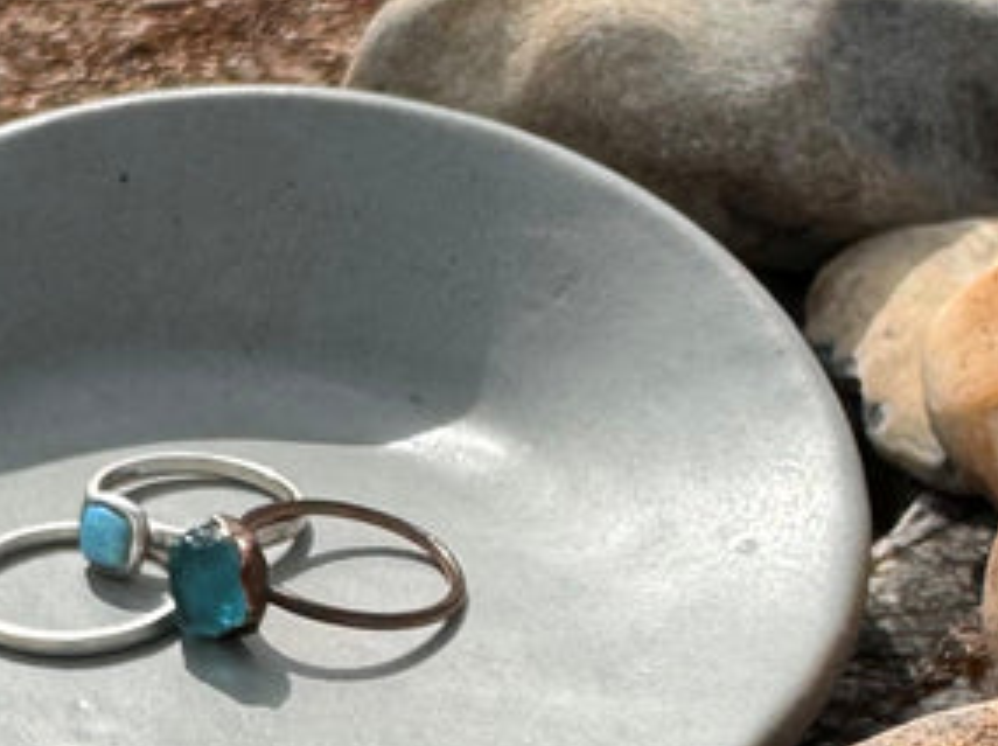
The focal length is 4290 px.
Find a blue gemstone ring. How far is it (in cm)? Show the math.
Position in the image: (246, 586)
Edges: (166, 572), (460, 572)
Size in pixels = 460 - 166 = 294 px
Actual size ≈ 2.3 cm
Distance from the camera = focal length · actual size / size in pixels = 4290 · 2.3 / 294 = 33.6 cm
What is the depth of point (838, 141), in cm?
39.4
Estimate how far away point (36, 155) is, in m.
0.368
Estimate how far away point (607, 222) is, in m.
0.364
